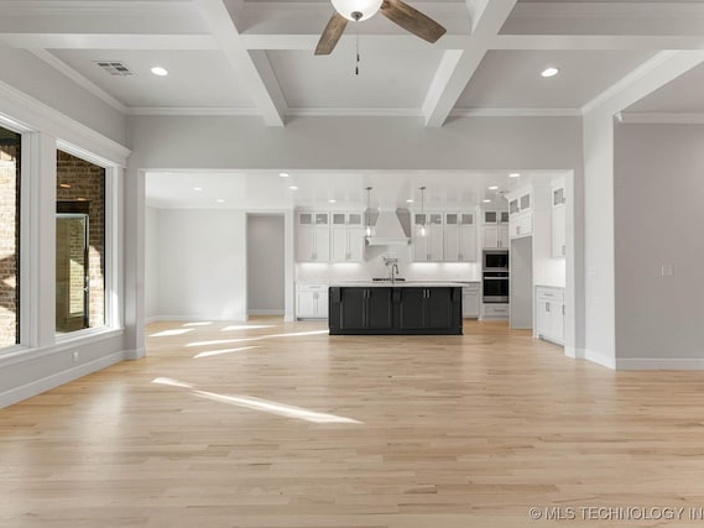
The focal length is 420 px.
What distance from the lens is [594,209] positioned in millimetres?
5179

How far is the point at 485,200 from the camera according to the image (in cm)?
956

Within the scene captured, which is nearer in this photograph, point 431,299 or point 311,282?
point 431,299

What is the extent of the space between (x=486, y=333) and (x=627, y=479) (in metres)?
5.81

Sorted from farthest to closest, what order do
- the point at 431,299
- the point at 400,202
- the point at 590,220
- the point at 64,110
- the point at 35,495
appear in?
the point at 400,202 > the point at 431,299 > the point at 590,220 > the point at 64,110 > the point at 35,495

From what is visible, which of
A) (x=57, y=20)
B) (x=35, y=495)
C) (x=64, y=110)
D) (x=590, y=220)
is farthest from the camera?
(x=590, y=220)

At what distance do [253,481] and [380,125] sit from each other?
4376 mm

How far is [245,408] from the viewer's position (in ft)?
11.3

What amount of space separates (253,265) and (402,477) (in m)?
9.84

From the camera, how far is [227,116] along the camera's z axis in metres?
5.39

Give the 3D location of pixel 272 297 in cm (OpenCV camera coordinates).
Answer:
(-215, 91, 1161)

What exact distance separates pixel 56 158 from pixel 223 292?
635cm

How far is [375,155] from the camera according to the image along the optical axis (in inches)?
212

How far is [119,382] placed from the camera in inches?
169

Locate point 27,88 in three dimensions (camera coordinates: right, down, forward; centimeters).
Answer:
(-284, -154, 377)

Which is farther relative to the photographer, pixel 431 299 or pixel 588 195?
pixel 431 299

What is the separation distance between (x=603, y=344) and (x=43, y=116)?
20.9 ft

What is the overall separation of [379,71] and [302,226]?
669 centimetres

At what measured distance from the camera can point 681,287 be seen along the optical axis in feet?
15.6

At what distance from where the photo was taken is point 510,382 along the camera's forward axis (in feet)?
14.0

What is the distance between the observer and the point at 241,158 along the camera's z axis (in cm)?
541

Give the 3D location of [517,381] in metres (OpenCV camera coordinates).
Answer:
(1.69, 1.20, 4.31)

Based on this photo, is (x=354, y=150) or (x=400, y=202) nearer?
(x=354, y=150)
